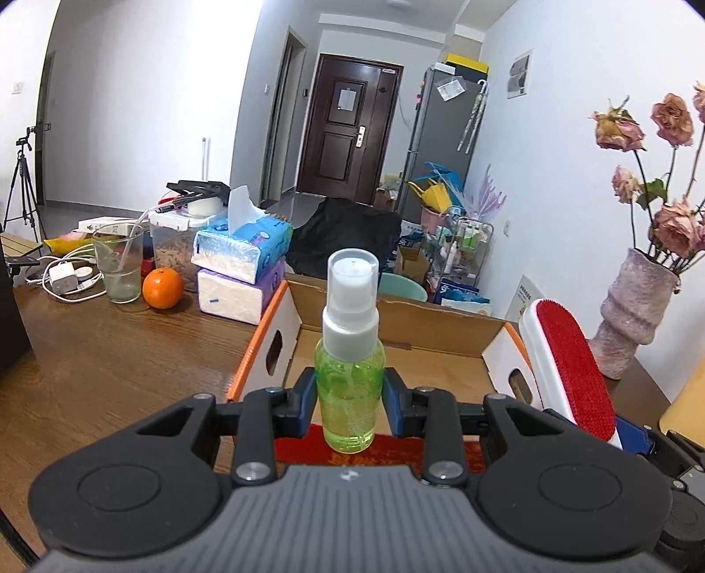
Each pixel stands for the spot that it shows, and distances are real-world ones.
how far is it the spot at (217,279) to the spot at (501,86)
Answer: 265.4 centimetres
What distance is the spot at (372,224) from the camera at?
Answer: 170.1 centimetres
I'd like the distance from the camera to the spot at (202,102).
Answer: 221.5 centimetres
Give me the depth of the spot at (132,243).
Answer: 40.2 centimetres
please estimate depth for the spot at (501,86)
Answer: 202.8 centimetres
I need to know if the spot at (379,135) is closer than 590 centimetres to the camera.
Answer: yes
